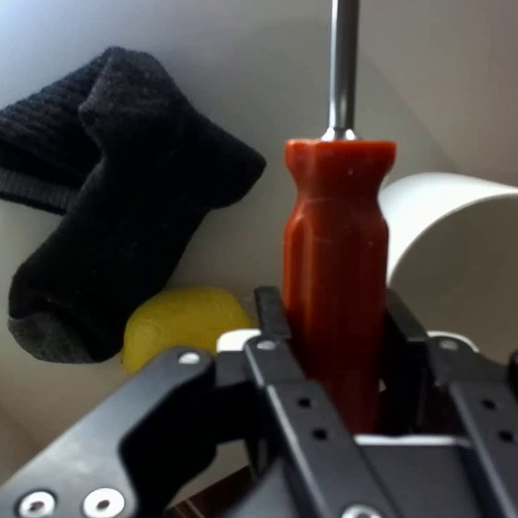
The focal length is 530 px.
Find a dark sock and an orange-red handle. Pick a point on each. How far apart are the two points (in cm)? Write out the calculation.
Dark sock: pixel (132, 166), depth ≈ 25.2 cm
Orange-red handle: pixel (339, 238), depth ≈ 13.8 cm
Gap across the image ≈ 8.6 cm
Depth gap = 25.2 − 13.8 = 11.4 cm
Distance = √(gap across the image² + depth gap²) = √(8.6² + 11.4²) = 14.3 cm
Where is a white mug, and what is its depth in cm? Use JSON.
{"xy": [508, 273], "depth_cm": 28.2}
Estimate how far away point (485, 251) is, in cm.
29.5
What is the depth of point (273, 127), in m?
0.290
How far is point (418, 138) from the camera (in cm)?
29.1
